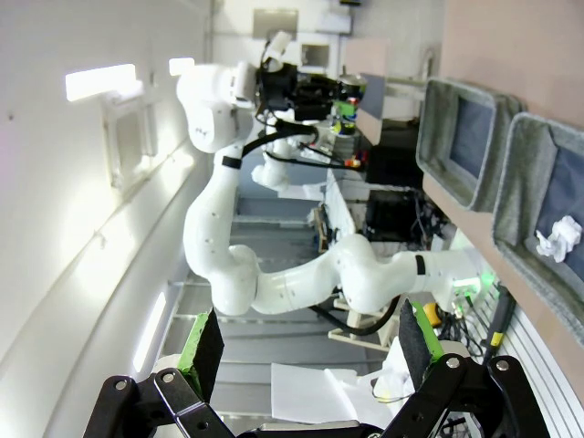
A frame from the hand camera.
Compute the depth of pixel (377, 95) in camera coordinates. No need to be exact. Reply in plain English. -> As far as I can tell, pixel (377, 95) is 6 feet from the camera.
How much greater is the camera distance to pixel (325, 142) than to pixel (540, 109)? No need to be exact. Reply in plain English. -> The camera's distance to pixel (325, 142) is greater than its distance to pixel (540, 109) by 6 feet.
Can you tell how far pixel (52, 14) is from the camera? No need to be exact. Reply in plain English. -> The z-distance from the camera to pixel (52, 14) is 4 feet.
How far into the scene is pixel (16, 281), counting from the camera? No need to be exact. Reply in plain English. -> The depth at pixel (16, 281) is 4 feet.
Depth order question: does pixel (142, 100) come after pixel (558, 211) going away from the camera? (yes/no) -> Yes
Roughly how far is pixel (16, 281) from pixel (377, 95) in the actual scene? No need to be exact. Reply in plain English. -> Pixel (16, 281) and pixel (377, 95) are 7 feet apart.
